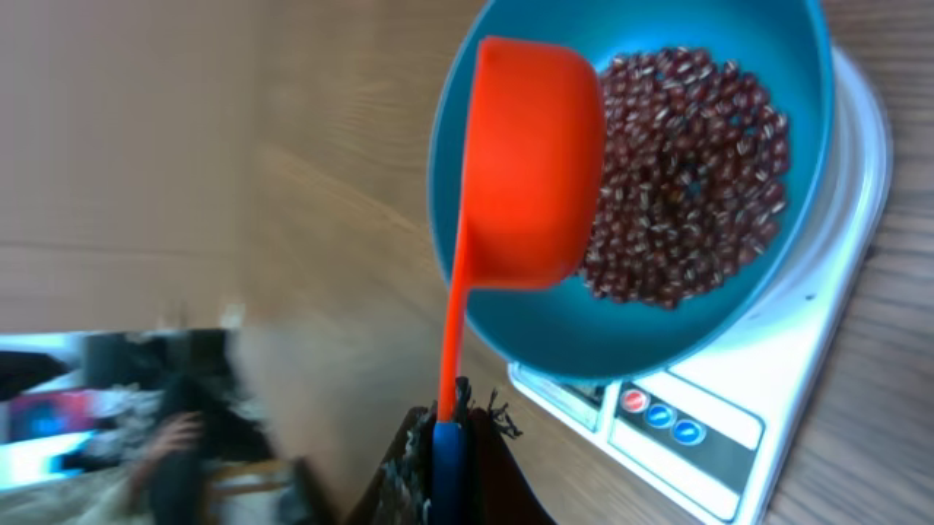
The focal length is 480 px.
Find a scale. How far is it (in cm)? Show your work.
Position in the image: (695, 423)
Edge pixels: (616, 460), (884, 199)
Apparent span = sqrt((884 - 616)^2 + (460 - 199)^2) = 374 px
Actual span ≈ 16.7 cm
Distance = focal length * actual span / apparent span = 480 * 16.7 / 374 = 21.4 cm
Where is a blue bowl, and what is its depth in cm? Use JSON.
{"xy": [581, 337], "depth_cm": 20.6}
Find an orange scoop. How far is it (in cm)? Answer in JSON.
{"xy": [533, 148], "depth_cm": 9.4}
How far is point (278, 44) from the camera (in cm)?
77.6
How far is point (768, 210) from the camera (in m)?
0.171
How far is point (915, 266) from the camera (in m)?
0.173
